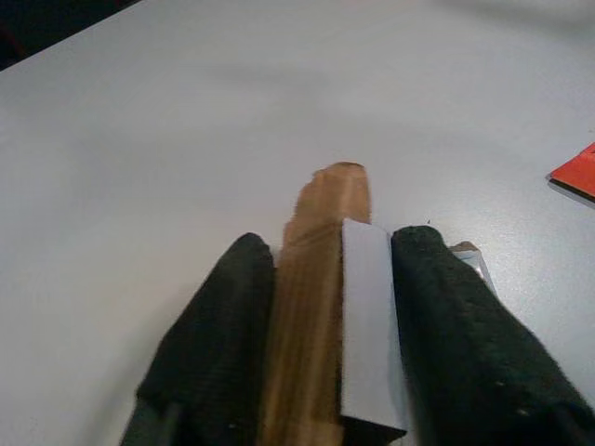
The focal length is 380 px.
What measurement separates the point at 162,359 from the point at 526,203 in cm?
11.4

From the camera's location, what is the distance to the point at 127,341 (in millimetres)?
121

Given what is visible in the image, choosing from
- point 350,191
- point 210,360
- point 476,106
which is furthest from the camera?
point 476,106

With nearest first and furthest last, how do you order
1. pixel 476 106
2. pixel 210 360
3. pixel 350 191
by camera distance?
pixel 210 360
pixel 350 191
pixel 476 106

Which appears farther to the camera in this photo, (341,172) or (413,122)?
(413,122)

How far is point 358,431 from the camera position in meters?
0.07

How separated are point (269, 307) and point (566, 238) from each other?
0.288 feet

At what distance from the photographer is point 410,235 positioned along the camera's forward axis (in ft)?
0.30

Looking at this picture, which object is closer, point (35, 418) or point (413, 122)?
point (35, 418)

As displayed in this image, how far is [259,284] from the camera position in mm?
84

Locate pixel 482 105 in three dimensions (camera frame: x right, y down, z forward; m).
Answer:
(0.075, -0.049, 0.156)

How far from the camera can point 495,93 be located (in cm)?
15.9

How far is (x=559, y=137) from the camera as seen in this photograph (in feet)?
0.44

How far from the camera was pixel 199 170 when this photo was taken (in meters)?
0.18

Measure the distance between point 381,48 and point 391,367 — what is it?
7.46 inches

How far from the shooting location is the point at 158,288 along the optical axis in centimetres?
13.3

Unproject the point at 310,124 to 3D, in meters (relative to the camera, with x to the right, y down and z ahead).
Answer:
(0.004, -0.046, 0.177)

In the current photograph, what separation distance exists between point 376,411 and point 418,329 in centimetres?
1.6

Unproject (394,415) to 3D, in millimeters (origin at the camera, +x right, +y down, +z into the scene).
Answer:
(16, 32, 63)

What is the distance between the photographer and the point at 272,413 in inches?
2.74

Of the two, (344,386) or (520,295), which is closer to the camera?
(344,386)
